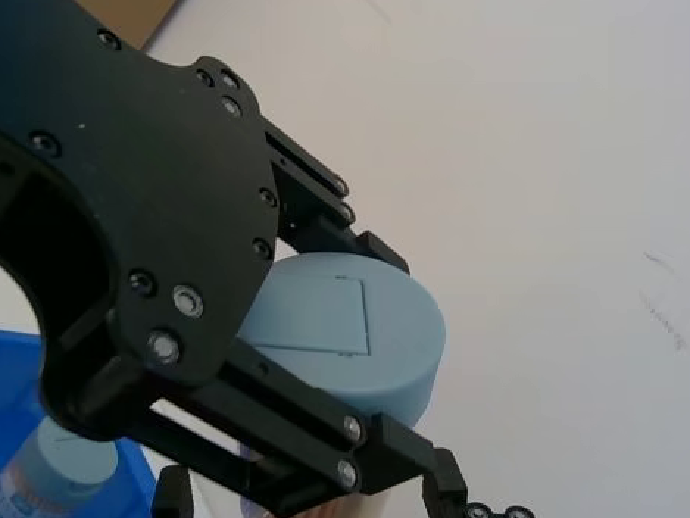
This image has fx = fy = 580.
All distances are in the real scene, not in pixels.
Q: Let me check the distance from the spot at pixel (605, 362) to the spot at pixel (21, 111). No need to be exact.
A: approx. 350 mm
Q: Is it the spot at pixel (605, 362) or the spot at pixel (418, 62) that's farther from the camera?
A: the spot at pixel (418, 62)
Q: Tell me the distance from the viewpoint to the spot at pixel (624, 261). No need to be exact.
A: approx. 368 mm
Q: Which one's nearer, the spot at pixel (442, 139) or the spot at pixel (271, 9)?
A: the spot at pixel (442, 139)
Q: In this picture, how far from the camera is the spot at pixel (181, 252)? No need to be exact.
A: approx. 105 mm
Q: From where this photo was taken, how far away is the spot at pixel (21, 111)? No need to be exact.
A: approx. 91 mm
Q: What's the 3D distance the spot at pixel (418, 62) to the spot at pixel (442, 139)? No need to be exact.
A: approx. 75 mm
